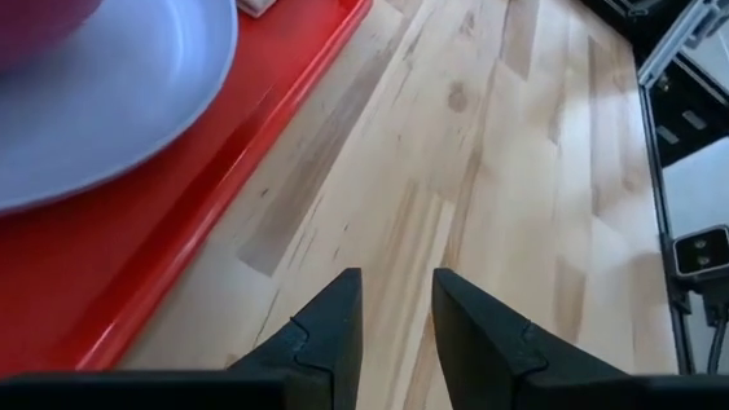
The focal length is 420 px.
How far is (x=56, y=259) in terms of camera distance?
166 millimetres

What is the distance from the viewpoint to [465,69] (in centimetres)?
38.5

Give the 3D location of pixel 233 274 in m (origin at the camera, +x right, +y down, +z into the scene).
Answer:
(-0.062, 0.033, 0.198)

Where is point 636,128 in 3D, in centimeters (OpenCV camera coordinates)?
(33.4, -9.3, 51.4)

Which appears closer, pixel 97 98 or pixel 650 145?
pixel 97 98

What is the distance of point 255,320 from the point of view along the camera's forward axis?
7.58 inches

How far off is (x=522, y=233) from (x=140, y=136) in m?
0.258

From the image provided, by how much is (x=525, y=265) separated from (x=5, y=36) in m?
0.300

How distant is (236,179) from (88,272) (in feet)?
0.236

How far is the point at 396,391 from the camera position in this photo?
208mm

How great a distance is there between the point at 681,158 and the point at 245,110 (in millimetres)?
817

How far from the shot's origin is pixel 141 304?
0.511ft

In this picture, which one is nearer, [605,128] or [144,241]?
[144,241]

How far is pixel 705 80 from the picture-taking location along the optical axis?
671 millimetres

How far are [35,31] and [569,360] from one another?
0.611 ft

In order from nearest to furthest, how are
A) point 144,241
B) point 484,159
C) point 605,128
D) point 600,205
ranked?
1. point 144,241
2. point 484,159
3. point 600,205
4. point 605,128

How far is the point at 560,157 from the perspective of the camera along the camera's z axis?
15.42 inches

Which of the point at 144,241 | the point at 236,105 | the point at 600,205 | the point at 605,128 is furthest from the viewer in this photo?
the point at 605,128

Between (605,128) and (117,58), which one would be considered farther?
(605,128)

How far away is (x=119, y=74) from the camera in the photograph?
212mm

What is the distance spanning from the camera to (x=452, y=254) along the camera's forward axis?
27.1cm

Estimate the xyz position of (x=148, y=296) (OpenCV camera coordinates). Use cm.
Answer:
(-8.2, 3.5, 15.8)

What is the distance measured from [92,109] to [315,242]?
4.90 inches
